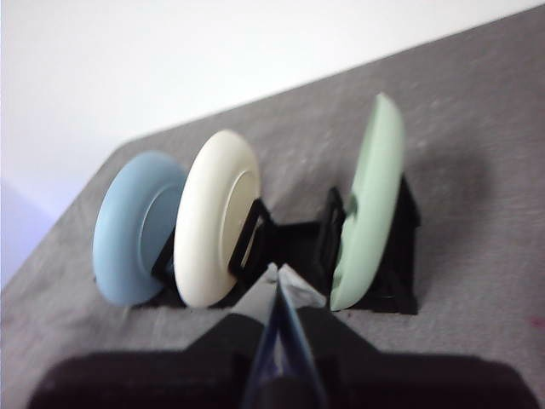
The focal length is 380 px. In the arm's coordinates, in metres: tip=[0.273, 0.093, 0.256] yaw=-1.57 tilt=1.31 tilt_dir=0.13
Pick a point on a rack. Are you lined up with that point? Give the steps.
Rack: pixel (396, 256)
Going straight down, the gripper lands: below the image
Offset right in the image: about 0.036 m
Offset up in the image: about 0.139 m
Image right, in the arm's axes = (cos(yaw), sin(yaw)) = (cos(-1.57), sin(-1.57)) = (0.001, -1.000)
Image up, in the arm's axes = (-sin(yaw), cos(yaw)) = (1.000, 0.001)
Move = offset right * image right + offset up * image up = 0.036 * (0.001, -1.000) + 0.139 * (1.000, 0.001) = (0.139, -0.036) m
New position = tip + move = (0.273, 0.093) + (0.139, -0.036) = (0.412, 0.057) m
Length of the move = sqrt(0.139^2 + (-0.036)^2) = 0.144 m
Lined up (within 0.02 m)? 0.144 >= 0.02, so no
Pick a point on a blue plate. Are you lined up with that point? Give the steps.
Blue plate: pixel (129, 226)
Going straight down, the gripper lands: below the image
Offset right in the image: about -0.224 m
Offset up in the image: about 0.229 m
Image right, in the arm's axes = (cos(yaw), sin(yaw)) = (cos(-1.57), sin(-1.57)) = (0.001, -1.000)
Image up, in the arm's axes = (-sin(yaw), cos(yaw)) = (1.000, 0.001)
Move = offset right * image right + offset up * image up = -0.224 * (0.001, -1.000) + 0.229 * (1.000, 0.001) = (0.229, 0.224) m
New position = tip + move = (0.273, 0.093) + (0.229, 0.224) = (0.502, 0.317) m
Length of the move = sqrt(0.229^2 + 0.224^2) = 0.320 m
Lined up (within 0.02 m)? 0.320 >= 0.02, so no
